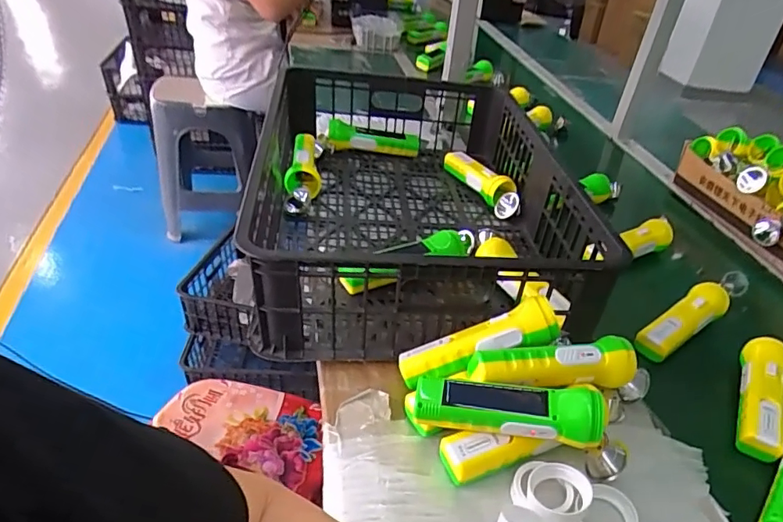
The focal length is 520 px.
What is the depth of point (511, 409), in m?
0.438
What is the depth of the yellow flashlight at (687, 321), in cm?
63.5
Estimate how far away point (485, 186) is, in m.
0.838
